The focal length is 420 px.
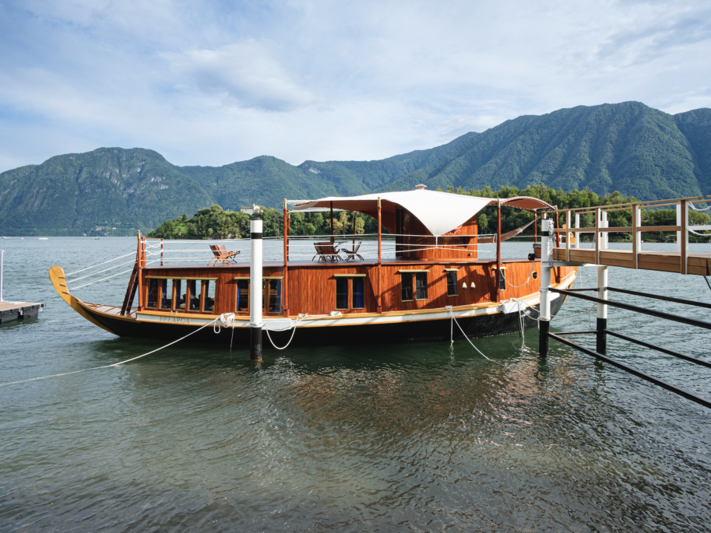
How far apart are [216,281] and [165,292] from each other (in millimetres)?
2251

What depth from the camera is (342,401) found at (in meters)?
10.0

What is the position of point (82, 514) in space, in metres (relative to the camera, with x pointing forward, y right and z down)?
(6.15, -4.02, 3.66)

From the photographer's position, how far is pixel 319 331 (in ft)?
44.9

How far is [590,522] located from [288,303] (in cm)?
998

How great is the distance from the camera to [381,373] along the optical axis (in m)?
11.9

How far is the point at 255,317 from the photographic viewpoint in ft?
41.8

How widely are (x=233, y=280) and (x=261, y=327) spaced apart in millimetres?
2154

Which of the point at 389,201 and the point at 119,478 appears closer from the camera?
the point at 119,478

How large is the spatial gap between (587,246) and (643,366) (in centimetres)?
5525

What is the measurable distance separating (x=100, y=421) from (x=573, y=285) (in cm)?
3396

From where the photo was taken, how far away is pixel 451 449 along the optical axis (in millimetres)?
7838

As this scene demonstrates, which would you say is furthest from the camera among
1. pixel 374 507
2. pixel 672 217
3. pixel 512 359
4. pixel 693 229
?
pixel 672 217

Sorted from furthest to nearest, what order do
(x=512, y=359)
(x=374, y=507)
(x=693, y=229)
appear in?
(x=512, y=359)
(x=693, y=229)
(x=374, y=507)

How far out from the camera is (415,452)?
25.3 feet

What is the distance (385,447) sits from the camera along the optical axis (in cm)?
787

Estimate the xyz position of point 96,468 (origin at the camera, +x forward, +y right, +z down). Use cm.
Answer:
(729, -451, 354)

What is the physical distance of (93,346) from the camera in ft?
52.2

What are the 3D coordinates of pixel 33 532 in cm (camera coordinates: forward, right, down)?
(580, -445, 369)

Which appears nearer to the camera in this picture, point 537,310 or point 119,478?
point 119,478

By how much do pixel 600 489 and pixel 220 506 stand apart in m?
5.95

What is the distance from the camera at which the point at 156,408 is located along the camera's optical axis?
9.76m
